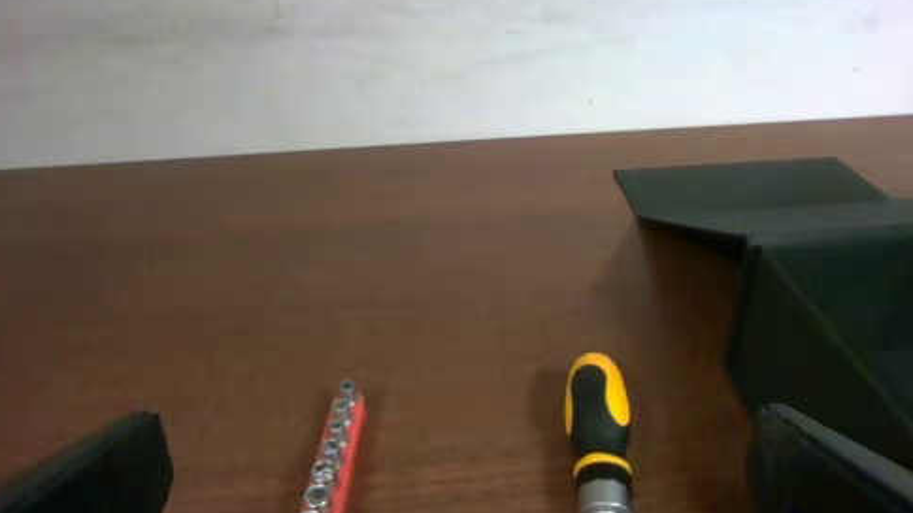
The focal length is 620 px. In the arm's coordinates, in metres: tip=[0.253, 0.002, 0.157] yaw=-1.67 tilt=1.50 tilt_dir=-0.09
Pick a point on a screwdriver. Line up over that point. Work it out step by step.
Screwdriver: pixel (597, 393)
Going straight down, the gripper lands: below the picture
Offset right in the picture ≈ 0.057 m
Offset up in the picture ≈ 0.143 m
Picture right, in the arm's axes = (cos(yaw), sin(yaw)) = (cos(-1.67), sin(-1.67)) = (-0.099, -0.995)
Picture up, in the arm's axes = (-sin(yaw), cos(yaw)) = (0.995, -0.099)
Move = offset right · picture right + offset up · picture up = 0.057 · (-0.099, -0.995) + 0.143 · (0.995, -0.099) = (0.137, -0.071) m
Target = tip + move = (0.253, 0.002) + (0.137, -0.071) = (0.390, -0.069) m
Length of the move = √(0.137² + (-0.071)²) = 0.154 m
Lined up before moving (within 0.02 m)? 0.154 ≥ 0.02, so no
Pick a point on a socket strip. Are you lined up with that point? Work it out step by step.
Socket strip: pixel (323, 504)
Going straight down, the gripper lands: below the picture
Offset right in the picture ≈ -0.065 m
Offset up in the picture ≈ 0.094 m
Picture right, in the arm's axes = (cos(yaw), sin(yaw)) = (cos(-1.67), sin(-1.67)) = (-0.099, -0.995)
Picture up, in the arm's axes = (-sin(yaw), cos(yaw)) = (0.995, -0.099)
Move = offset right · picture right + offset up · picture up = -0.065 · (-0.099, -0.995) + 0.094 · (0.995, -0.099) = (0.100, 0.055) m
Target = tip + move = (0.253, 0.002) + (0.100, 0.055) = (0.353, 0.057) m
Length of the move = √(0.100² + 0.055²) = 0.114 m
Lined up (within 0.02 m)? 0.114 ≥ 0.02, so no
